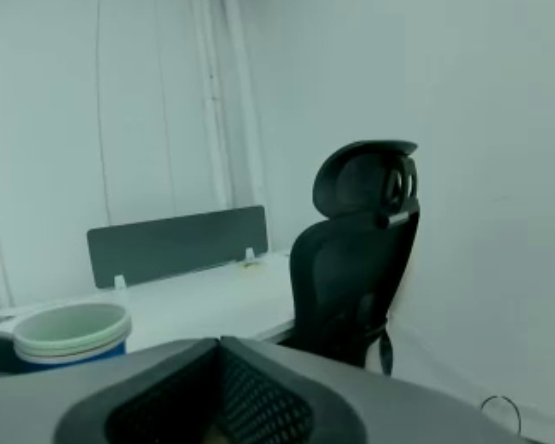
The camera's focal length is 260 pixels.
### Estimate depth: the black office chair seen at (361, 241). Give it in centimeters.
60.3

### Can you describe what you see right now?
I see an office corner with a white desk that has a dark divider panel, a black chair with a headrest, a round bucket-like container on the left, and my gripper at the bottom.

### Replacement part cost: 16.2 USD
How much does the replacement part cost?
The replacement part costs 16.2 USD.

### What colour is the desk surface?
White

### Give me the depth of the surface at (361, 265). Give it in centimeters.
65.9

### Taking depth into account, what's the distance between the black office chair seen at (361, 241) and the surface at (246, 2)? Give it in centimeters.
164.0

